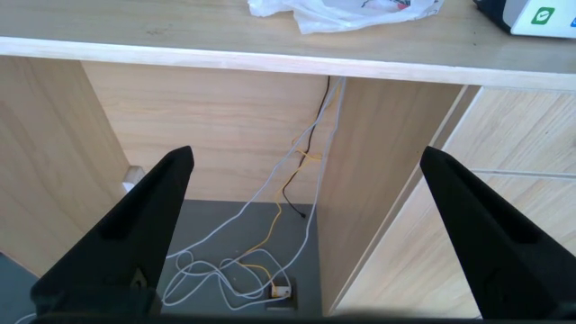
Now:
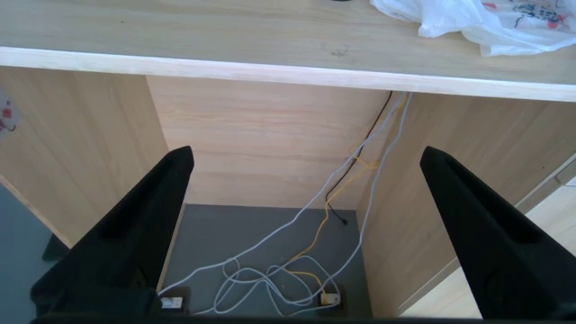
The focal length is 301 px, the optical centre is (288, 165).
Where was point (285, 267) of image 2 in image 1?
[239, 260]
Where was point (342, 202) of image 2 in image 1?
[300, 196]
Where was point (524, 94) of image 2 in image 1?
[320, 68]
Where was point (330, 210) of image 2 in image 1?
[287, 204]
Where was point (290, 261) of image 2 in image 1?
[244, 254]
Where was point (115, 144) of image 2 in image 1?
[41, 134]
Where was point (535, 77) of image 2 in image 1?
[333, 52]
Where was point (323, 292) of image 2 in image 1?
[273, 285]
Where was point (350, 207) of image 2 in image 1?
[308, 201]
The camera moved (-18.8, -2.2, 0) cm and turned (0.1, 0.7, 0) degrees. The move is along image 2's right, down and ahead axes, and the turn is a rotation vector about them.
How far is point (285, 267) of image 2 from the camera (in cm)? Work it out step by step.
Same point in image 1: (239, 260)
Lens distortion: small
Corrected for the turn = (239, 260) rotated by (-0.1, -0.7, 0) degrees = (235, 261)
Parallax in x = 235 - 285 = -50 px
Pixels from centre = 235 - 288 = -53 px
Depth = (focal length * move right - pixels from centre * move ahead) / parallax = (301 * (-18.8) - (-53) * 0) / (-50) = (-5658.8 - 0) / (-50) = -5658.8 / (-50) = 113.2 cm
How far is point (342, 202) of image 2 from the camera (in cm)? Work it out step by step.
Same point in image 1: (300, 196)
Lens distortion: small
Corrected for the turn = (300, 196) rotated by (-0.1, -0.7, 0) degrees = (296, 197)
Parallax in x = 296 - 342 = -46 px
Pixels from centre = 296 - 288 = 8 px
Depth = (focal length * move right - pixels from centre * move ahead) / parallax = (301 * (-18.8) - 8 * 0) / (-46) = (-5658.8 - 0) / (-46) = -5658.8 / (-46) = 123.0 cm
